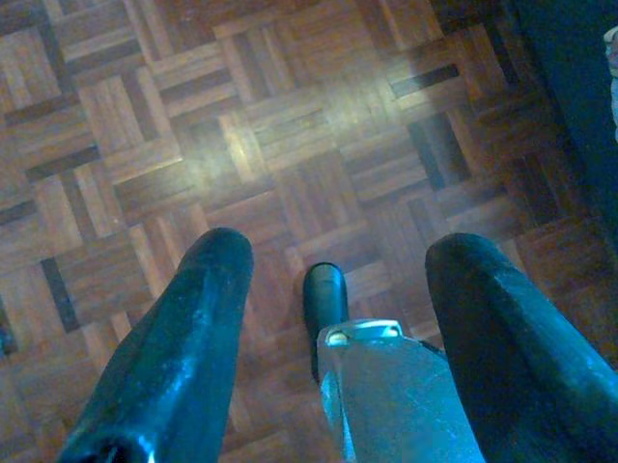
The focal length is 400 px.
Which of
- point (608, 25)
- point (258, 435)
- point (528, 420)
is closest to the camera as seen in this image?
point (528, 420)

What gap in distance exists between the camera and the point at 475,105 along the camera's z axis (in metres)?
0.690

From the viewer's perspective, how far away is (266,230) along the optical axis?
66.2cm

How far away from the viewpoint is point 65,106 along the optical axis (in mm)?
671

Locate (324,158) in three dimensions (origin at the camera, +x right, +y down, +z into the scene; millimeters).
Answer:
(27, -122, 673)

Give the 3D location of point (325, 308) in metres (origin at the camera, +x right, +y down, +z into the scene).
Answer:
(0.026, 0.123, 0.611)

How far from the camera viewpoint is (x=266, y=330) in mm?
655

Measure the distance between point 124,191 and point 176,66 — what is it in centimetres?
23.6

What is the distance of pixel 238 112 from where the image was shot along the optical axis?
26.55 inches

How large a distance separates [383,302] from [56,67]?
2.280 ft

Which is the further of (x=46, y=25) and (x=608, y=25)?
(x=46, y=25)

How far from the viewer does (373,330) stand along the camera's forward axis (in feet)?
1.067

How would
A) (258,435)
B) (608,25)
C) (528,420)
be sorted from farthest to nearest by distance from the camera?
(258,435) > (608,25) > (528,420)

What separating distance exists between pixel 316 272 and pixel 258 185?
0.177 meters

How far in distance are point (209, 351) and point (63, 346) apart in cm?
72.8

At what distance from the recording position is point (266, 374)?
65.1 cm

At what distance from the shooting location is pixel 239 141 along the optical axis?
0.671 metres

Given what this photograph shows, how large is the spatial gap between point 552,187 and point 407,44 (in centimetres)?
36.3

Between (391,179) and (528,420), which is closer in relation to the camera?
(528,420)

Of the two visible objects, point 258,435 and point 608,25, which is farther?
point 258,435

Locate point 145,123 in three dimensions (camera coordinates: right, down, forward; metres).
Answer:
(-0.281, -0.181, 0.670)

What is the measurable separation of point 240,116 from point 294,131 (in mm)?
97

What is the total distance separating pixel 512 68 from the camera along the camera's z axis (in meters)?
0.697
